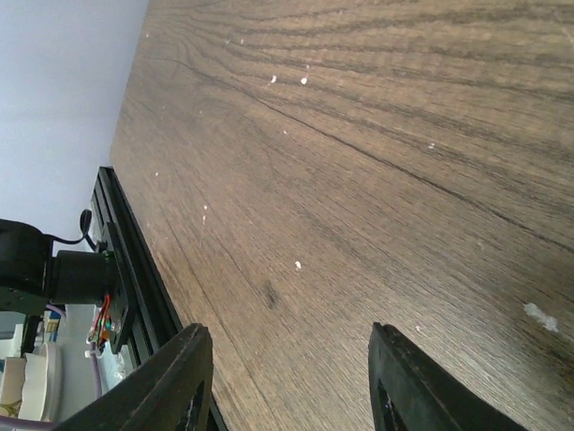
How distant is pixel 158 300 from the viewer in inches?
13.47

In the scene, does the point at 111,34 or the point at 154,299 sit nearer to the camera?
the point at 154,299

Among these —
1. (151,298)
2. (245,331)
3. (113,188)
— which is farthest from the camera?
(113,188)

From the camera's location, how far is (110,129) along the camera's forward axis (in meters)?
0.654

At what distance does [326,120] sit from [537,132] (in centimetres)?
9.7

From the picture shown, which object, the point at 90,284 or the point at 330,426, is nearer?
the point at 330,426

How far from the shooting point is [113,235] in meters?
0.480

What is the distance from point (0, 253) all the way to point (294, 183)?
336mm

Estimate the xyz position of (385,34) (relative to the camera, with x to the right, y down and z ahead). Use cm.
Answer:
(4.4, -8.1, 16.2)

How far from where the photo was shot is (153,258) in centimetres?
36.7

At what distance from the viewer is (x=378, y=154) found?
155mm

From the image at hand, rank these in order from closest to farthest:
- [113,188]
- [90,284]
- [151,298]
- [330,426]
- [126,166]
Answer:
[330,426], [151,298], [90,284], [126,166], [113,188]

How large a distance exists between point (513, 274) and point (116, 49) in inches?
26.66

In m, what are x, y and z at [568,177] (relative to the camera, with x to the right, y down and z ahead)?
(0.078, -0.010, 0.100)

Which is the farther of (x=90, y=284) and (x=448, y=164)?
(x=90, y=284)

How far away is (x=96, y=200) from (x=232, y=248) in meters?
0.505

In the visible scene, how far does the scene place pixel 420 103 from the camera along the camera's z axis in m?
0.142

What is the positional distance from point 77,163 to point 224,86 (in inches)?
19.34

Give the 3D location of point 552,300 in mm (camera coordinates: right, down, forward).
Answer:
(73, 23, 99)

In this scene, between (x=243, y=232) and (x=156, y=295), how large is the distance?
0.163m

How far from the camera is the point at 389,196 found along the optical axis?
0.148 meters

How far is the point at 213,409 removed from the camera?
0.231m

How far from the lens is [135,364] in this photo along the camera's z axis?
0.352 m
